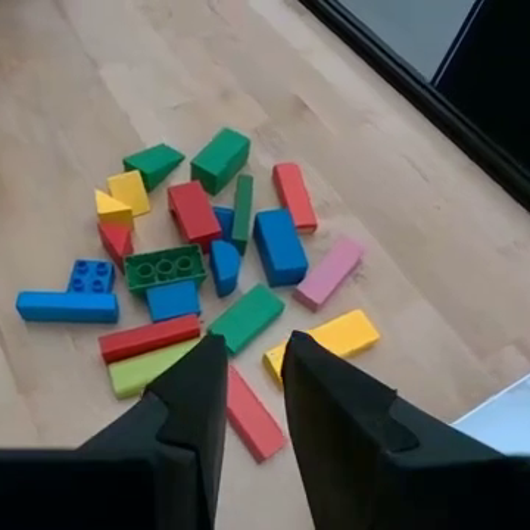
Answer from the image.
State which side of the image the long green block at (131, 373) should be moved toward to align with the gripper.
right
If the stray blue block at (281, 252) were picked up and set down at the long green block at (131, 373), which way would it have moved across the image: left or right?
left
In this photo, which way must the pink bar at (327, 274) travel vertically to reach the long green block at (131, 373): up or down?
down
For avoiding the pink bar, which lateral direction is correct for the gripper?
left
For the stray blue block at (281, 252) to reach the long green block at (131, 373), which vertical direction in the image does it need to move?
down
